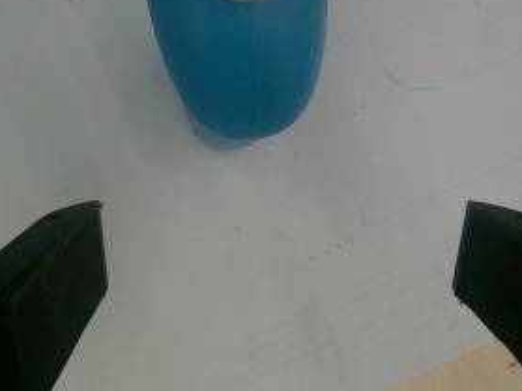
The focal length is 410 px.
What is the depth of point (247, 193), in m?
0.28
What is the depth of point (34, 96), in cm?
26.3
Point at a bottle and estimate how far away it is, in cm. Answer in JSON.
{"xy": [244, 57], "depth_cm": 11.2}
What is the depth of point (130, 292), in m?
0.28
